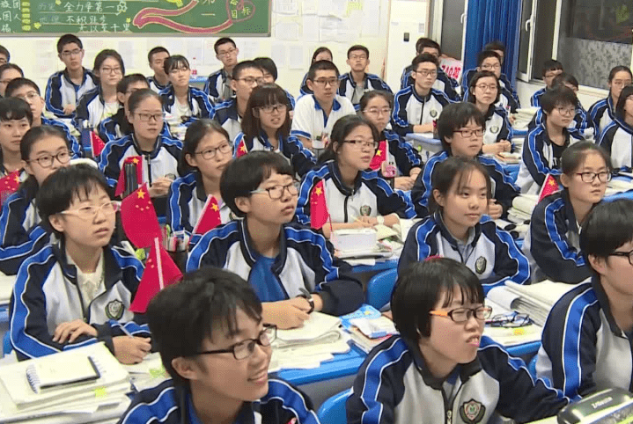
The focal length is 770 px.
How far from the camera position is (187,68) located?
6268 mm

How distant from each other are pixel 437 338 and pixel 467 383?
0.53ft

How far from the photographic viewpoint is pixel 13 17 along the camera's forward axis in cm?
732

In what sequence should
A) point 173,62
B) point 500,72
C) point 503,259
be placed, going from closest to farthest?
point 503,259, point 173,62, point 500,72

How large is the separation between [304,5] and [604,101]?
3.74 meters

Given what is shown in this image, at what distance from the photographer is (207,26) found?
8126 mm

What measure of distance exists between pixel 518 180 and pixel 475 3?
13.4ft

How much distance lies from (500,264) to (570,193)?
0.54m

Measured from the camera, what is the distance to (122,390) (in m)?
1.76

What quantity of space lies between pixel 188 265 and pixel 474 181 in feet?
3.36

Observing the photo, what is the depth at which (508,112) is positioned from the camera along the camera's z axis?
6764 mm

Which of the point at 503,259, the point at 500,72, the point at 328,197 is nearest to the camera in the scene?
the point at 503,259

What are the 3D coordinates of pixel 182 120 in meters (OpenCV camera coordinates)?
(-1.02, -0.70, 5.98)

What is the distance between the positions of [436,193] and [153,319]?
160cm

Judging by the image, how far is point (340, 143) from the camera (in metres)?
3.51

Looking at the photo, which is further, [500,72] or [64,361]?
[500,72]

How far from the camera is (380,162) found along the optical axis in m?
4.18

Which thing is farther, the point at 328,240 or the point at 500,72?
the point at 500,72

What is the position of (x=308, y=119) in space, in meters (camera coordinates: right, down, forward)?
(-0.05, -0.64, 5.34)

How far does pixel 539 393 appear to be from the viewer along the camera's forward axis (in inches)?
68.8

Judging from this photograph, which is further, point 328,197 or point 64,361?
point 328,197

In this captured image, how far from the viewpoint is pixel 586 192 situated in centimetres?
310

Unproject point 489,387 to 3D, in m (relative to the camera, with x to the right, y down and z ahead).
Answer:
(0.40, 0.40, 1.76)
